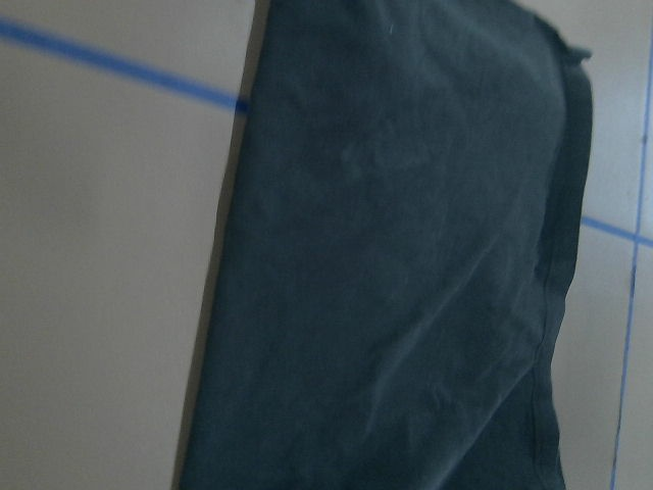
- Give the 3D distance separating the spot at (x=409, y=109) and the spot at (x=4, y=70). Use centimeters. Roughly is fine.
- I'd say 24cm.
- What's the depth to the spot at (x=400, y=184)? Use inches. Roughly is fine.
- About 14in.
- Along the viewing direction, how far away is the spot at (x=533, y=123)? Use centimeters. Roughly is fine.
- Looks like 43cm.
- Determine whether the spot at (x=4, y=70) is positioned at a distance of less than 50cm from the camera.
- Yes
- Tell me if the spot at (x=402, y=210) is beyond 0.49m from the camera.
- No
